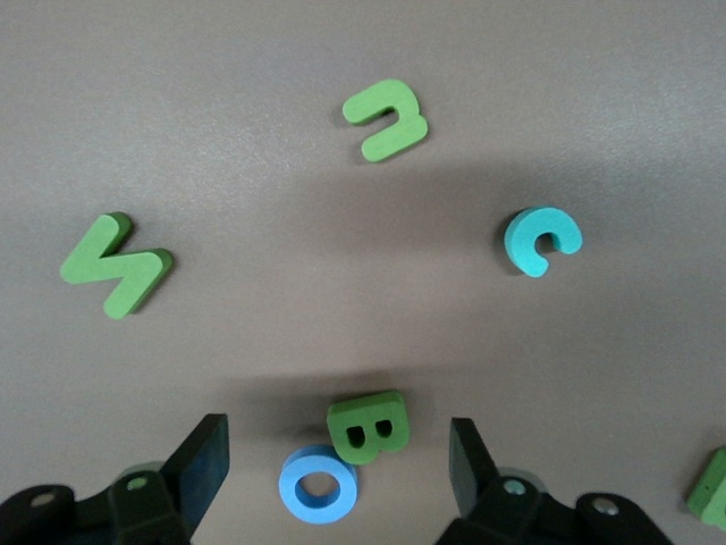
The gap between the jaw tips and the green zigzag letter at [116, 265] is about 4 inches.
